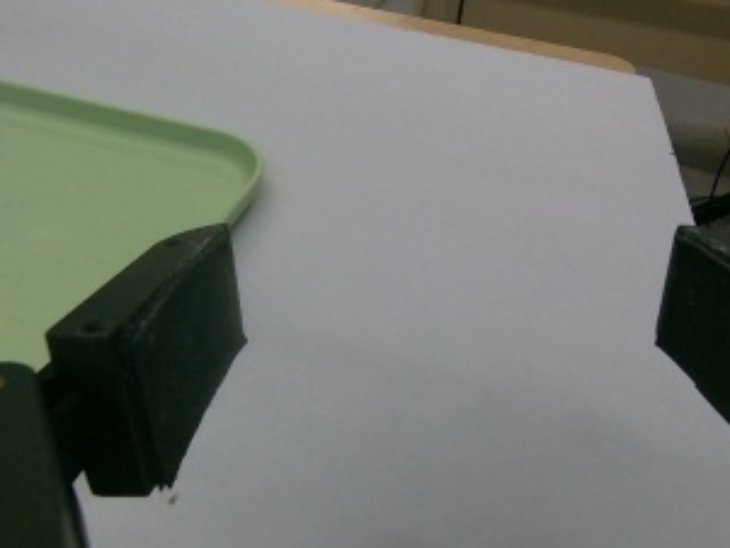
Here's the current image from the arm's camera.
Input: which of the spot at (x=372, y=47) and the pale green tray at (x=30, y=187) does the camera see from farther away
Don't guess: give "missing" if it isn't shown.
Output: The spot at (x=372, y=47)
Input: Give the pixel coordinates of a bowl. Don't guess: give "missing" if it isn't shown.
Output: missing
